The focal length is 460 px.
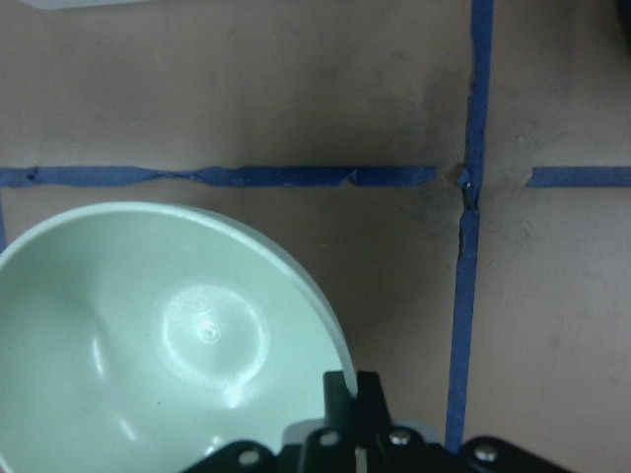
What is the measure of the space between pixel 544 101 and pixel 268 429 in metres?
0.20

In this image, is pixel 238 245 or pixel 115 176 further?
pixel 115 176

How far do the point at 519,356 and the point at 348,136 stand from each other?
14.4 cm

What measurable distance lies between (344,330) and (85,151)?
155 mm

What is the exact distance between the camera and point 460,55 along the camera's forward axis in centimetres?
21.1

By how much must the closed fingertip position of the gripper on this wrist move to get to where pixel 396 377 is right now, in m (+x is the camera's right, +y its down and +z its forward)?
(0.030, 0.017, 0.083)

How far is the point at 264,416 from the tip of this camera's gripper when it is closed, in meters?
0.07

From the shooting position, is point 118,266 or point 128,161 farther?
point 128,161

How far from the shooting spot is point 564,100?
21.4cm

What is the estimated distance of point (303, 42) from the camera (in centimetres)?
21.0

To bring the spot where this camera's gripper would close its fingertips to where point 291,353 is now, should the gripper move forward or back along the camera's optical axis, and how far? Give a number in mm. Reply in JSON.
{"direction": "forward", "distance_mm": 46}

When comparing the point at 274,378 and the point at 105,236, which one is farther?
the point at 274,378

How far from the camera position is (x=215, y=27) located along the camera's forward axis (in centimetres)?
20.9

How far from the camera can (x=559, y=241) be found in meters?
0.23

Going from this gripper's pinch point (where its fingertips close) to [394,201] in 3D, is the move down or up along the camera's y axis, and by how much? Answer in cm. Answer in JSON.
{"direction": "up", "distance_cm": 7.5}

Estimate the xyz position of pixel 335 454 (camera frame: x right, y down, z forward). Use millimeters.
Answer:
(4, 51, 107)

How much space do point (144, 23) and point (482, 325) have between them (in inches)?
8.64

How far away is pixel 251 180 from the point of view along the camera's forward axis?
22.3 cm

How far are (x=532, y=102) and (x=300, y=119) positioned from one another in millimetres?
109

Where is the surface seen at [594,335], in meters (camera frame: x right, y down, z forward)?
(0.143, 0.051, 0.237)

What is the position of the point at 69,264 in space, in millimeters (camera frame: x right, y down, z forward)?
(-98, 11, 182)

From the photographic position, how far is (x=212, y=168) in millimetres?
222

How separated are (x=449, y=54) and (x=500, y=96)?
0.101 feet

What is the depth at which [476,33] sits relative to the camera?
0.21 metres

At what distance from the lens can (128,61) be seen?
0.21 m
